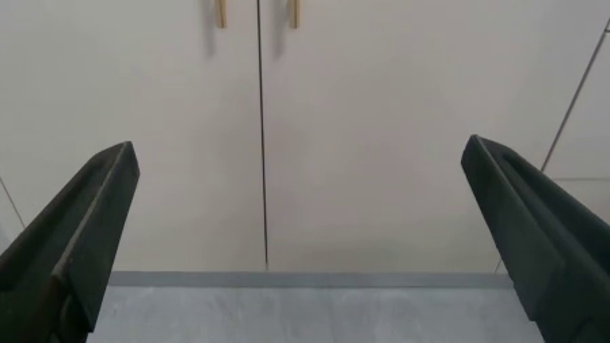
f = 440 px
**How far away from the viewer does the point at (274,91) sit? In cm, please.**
57.4 cm

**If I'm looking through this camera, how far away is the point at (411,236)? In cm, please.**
75.1 cm

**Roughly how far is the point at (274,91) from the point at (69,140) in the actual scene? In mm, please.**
303 mm

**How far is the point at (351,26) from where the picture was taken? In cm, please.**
52.8 cm

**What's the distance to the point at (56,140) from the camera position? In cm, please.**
59.8 cm

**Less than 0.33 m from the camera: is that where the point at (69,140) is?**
nope

